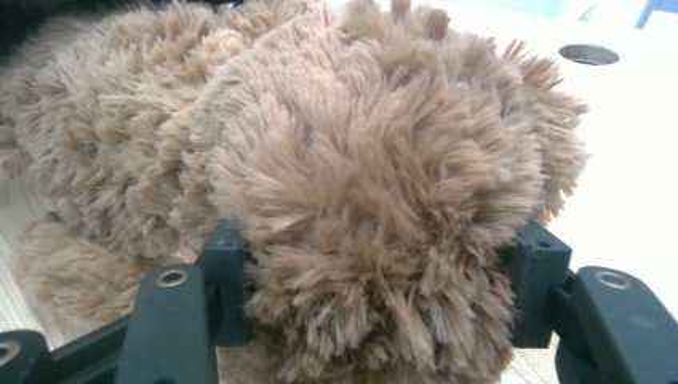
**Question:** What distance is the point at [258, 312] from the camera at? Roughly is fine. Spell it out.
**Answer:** Three inches.

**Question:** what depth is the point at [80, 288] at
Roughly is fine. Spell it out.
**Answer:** Five inches.

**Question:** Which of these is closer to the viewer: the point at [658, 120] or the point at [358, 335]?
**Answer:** The point at [358, 335].

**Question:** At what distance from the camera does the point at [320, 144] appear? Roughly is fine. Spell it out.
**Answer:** Three inches.

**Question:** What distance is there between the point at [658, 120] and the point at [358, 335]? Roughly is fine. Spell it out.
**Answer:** Eleven inches.

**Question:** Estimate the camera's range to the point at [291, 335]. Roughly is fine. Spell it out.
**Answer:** Three inches.

